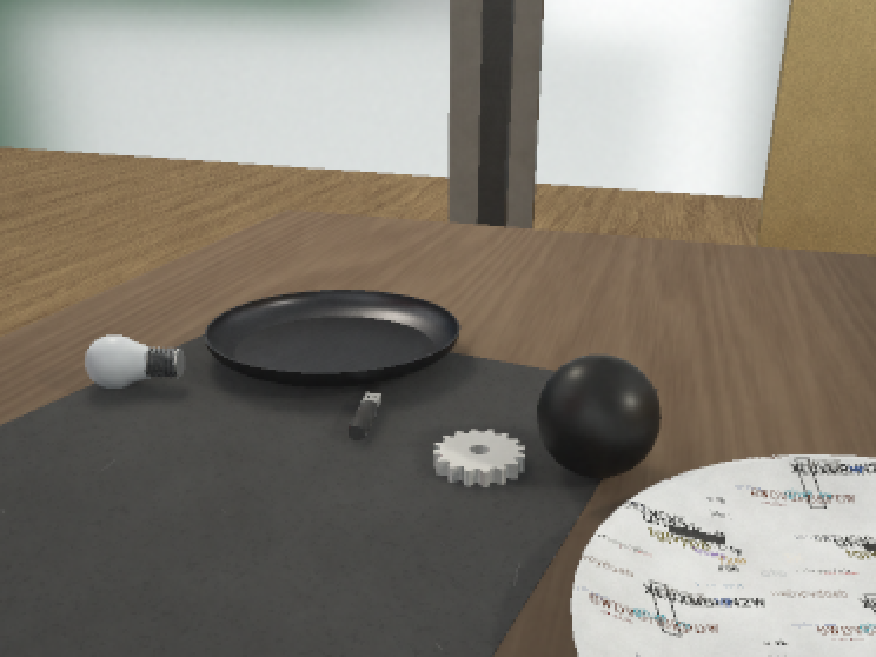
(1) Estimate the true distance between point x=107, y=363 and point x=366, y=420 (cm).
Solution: 15 centimetres
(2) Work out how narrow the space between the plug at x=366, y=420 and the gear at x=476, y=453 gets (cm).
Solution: 4 centimetres
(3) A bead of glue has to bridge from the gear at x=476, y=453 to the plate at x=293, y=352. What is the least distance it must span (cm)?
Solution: 7 centimetres
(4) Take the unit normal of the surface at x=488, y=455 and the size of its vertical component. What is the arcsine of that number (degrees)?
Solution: 85 degrees
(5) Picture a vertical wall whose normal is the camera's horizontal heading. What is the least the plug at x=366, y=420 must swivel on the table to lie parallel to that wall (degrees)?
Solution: 82 degrees
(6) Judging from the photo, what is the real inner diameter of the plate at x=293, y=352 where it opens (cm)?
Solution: 15 centimetres
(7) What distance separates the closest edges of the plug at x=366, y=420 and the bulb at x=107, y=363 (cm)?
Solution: 11 centimetres
